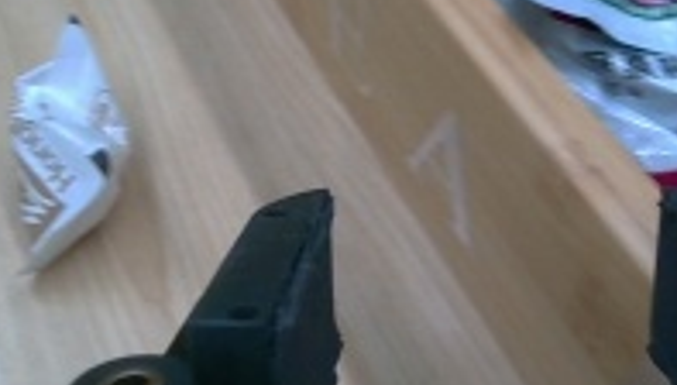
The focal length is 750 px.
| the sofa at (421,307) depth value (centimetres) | Not found. |
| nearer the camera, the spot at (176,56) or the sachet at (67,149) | sachet at (67,149) |
